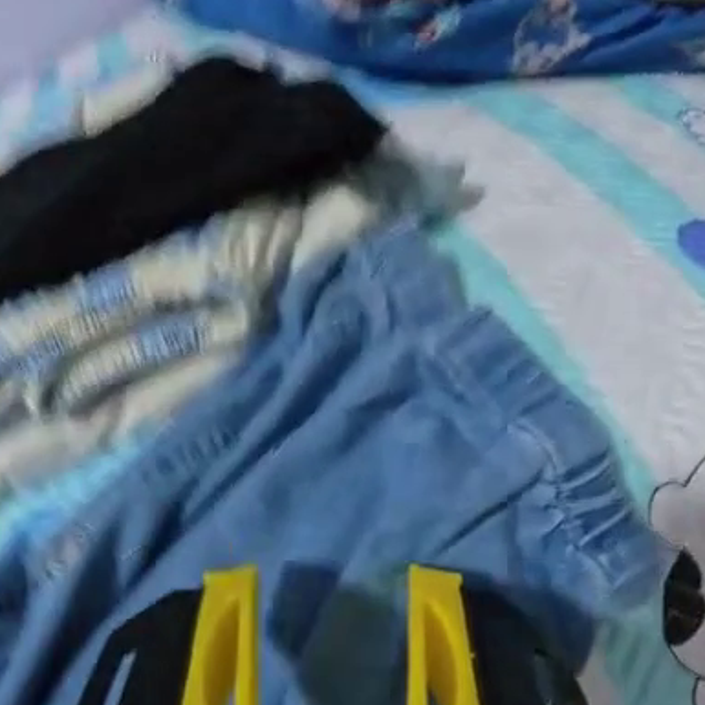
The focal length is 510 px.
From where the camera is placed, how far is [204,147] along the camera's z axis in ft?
0.862

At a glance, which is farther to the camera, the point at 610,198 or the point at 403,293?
the point at 610,198

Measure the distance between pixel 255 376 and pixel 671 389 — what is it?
19.9cm

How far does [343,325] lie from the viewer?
25.3 centimetres

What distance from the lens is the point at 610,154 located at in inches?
14.34

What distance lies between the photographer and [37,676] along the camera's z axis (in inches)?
6.17

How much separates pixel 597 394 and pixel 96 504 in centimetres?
24.0

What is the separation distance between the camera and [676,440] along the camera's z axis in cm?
21.3

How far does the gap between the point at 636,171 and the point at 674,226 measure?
63 mm

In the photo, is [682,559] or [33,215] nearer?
[682,559]

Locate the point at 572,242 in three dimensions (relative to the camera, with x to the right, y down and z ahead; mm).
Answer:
(126, -72, 304)

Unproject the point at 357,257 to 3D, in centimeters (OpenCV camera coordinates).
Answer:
(0.3, -4.8, 27.1)

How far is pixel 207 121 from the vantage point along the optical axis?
268 mm

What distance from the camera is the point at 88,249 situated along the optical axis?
10.13 inches

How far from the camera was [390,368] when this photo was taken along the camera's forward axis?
228 millimetres

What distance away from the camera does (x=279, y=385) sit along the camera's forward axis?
0.241 meters

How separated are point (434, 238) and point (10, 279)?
239 mm

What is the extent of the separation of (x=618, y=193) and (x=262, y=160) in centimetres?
22.5

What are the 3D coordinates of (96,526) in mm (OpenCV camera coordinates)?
(-109, 65, 193)

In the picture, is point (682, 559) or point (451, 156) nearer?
point (682, 559)

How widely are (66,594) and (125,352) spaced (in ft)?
0.414

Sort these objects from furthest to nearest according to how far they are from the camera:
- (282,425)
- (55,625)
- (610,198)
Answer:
(610,198) > (282,425) > (55,625)

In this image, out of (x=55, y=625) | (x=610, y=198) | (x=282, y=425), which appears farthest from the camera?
(x=610, y=198)
